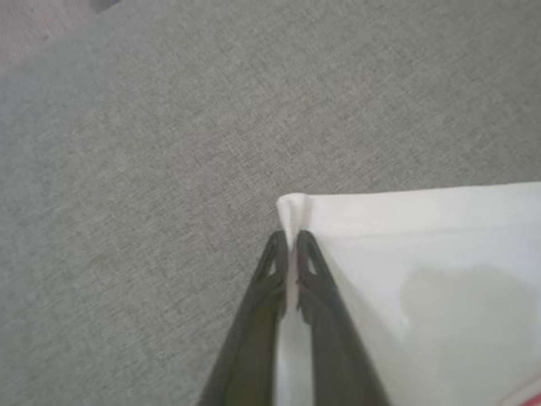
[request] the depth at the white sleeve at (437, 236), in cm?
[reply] 9.5 cm, roughly.
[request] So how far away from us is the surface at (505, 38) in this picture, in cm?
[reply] Looks like 10.8 cm.
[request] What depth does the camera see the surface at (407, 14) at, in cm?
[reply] 11.5 cm from the camera.
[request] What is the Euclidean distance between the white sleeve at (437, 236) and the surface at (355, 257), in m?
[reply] It's about 0.031 m.
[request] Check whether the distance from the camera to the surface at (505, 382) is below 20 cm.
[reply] yes
